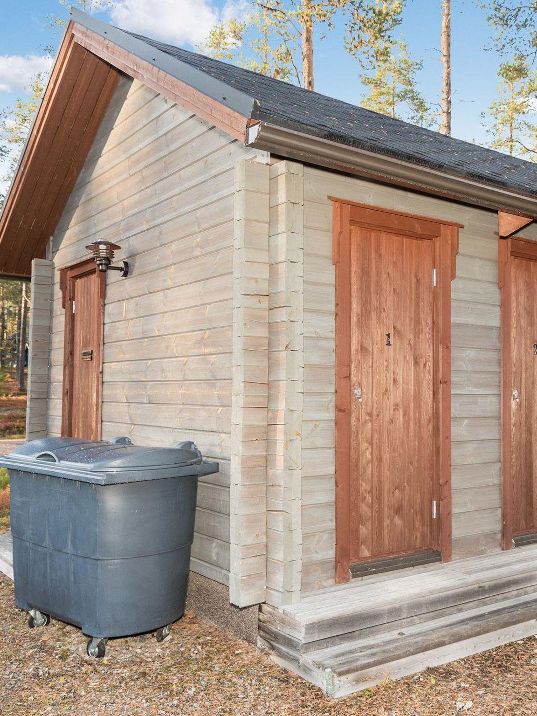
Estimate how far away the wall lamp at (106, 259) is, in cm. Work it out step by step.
Edges: (100, 239), (124, 277)
True size: about 34.0 cm
Size in pixels = sqrt((124 - 100)^2 + (277 - 239)^2) = 45 px
Focal length: about 640 px
Depth = focal length * true size / size in pixels = 640 * 34.0 / 45 = 483.6 cm
